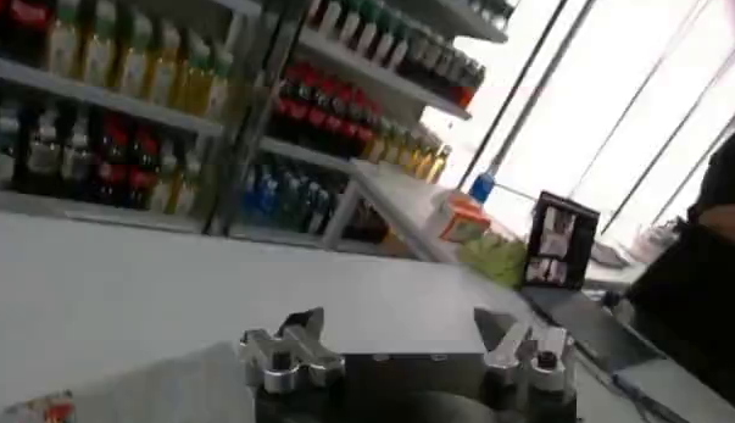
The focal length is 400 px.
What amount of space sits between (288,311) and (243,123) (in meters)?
0.809

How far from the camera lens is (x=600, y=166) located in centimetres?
355.9

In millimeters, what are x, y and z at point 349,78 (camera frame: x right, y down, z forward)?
(-76, -556, 1698)

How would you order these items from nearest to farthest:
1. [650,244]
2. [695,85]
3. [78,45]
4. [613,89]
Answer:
[78,45] < [650,244] < [613,89] < [695,85]

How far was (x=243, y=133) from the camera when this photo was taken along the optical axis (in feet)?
3.894

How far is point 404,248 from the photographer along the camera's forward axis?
6.179ft

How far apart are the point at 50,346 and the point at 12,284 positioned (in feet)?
0.270

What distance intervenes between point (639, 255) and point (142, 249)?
3123 mm

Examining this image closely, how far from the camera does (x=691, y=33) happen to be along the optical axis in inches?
123.94

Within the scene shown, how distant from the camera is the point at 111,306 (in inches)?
15.37

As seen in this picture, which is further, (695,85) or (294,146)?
(695,85)

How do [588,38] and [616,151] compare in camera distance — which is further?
[616,151]

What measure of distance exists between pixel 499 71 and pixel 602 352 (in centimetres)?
187.5

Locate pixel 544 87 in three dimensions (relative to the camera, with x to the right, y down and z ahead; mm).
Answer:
(1239, -870, 2789)

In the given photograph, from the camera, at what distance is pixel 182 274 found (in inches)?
18.68

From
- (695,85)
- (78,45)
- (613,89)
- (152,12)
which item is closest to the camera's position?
(78,45)

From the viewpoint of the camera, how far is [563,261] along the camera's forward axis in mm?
1060

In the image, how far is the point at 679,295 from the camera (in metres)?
1.090

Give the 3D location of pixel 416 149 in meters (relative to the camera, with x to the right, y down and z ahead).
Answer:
(0.203, -0.257, 1.671)

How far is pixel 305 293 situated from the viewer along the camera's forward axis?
0.554 metres

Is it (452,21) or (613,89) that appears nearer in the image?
(452,21)

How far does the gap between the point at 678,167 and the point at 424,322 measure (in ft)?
15.164

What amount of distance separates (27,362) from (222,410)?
15.0 centimetres
